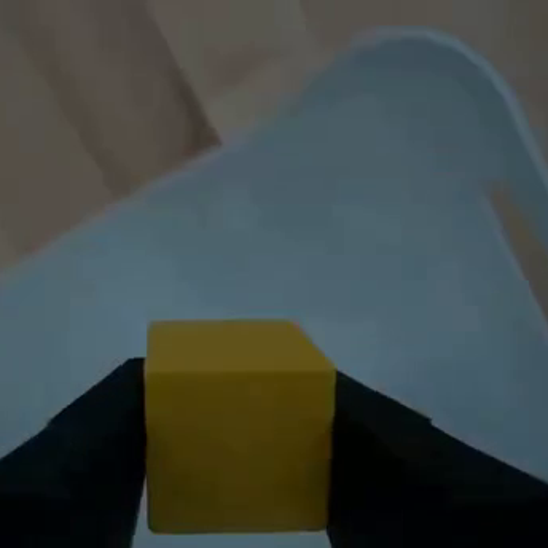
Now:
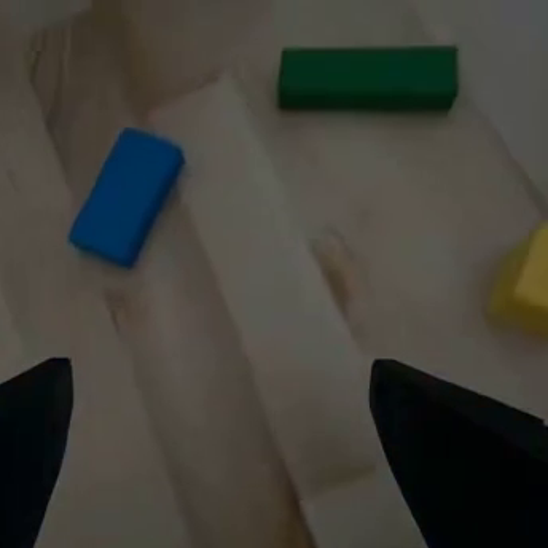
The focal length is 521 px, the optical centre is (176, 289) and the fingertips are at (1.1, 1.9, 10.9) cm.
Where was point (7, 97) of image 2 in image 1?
out of view
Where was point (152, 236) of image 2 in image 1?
out of view
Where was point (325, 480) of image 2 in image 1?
[225, 84]
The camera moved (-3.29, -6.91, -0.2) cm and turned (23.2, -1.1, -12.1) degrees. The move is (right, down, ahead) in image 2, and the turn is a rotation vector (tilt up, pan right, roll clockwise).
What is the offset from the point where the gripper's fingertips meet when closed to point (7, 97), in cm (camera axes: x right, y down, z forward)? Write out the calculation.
Same point in image 1: out of view, so can't triangulate
Depth ~ 28.1 cm
Right of the camera = (x - centre x) * depth / focal length = (7 - 176) * 28.1 / 521 = -9.1 cm
Down from the camera = (y - centre y) * depth / focal length = (97 - 289) * 28.1 / 521 = -10.4 cm
Offset = (right, down, depth) - fingertips = (-9.1, -10.4, 28.1) - (1.1, 1.9, 10.9) = (-10.2, -12.3, 17.2) cm
Would the fingertips close on that exact spot? no
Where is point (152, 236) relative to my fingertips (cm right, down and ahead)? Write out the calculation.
Same point in image 1: out of view, so can't triangulate
Depth ~ 24.4 cm
Right of the camera = (x - centre x) * depth / focal length = (152 - 176) * 24.4 / 521 = -1.1 cm
Down from the camera = (y - centre y) * depth / focal length = (236 - 289) * 24.4 / 521 = -2.5 cm
Offset = (right, down, depth) - fingertips = (-1.1, -2.5, 24.4) - (1.1, 1.9, 10.9) = (-2.2, -4.4, 13.5) cm
Would the fingertips close on that exact spot? no
